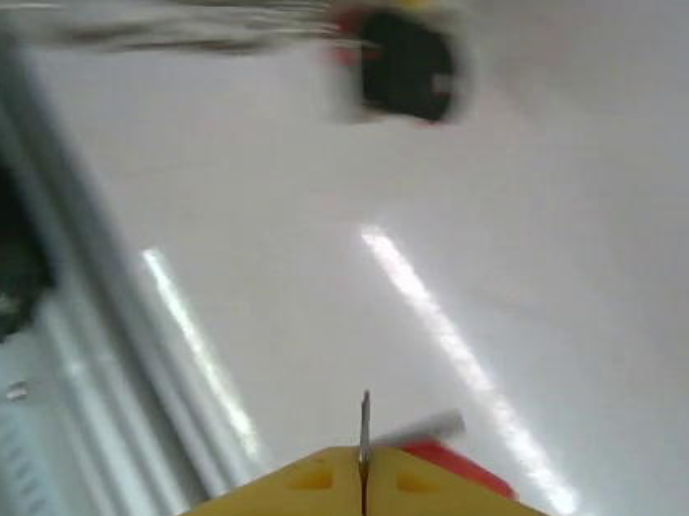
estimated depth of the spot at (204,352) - 27.6 centimeters
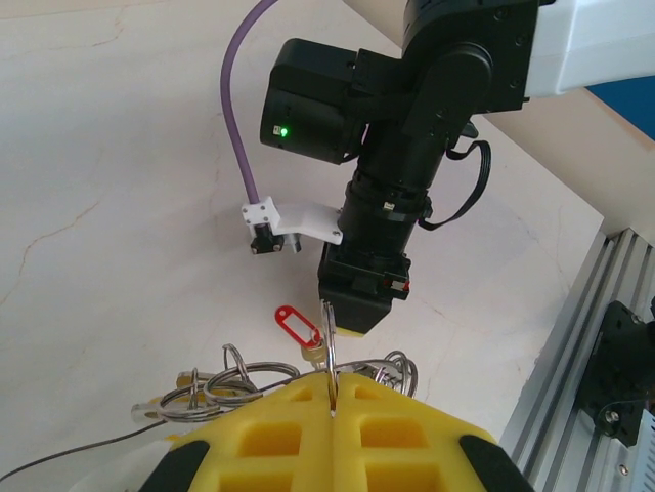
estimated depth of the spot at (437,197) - 55.7 centimeters
